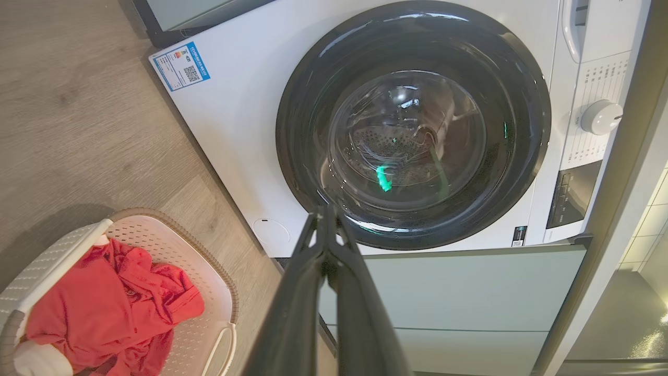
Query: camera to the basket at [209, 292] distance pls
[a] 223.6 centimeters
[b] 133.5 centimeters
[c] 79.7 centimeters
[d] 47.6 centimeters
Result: [d] 47.6 centimeters
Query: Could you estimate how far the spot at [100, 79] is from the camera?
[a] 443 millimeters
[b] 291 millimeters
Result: [a] 443 millimeters
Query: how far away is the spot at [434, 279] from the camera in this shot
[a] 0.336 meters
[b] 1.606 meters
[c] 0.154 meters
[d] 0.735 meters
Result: [d] 0.735 meters
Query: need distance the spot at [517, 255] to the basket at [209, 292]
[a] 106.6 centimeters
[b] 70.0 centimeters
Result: [b] 70.0 centimeters
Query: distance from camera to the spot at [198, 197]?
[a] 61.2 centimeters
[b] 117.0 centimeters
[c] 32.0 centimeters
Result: [a] 61.2 centimeters
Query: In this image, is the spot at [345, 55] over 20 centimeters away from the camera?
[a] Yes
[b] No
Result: [a] Yes
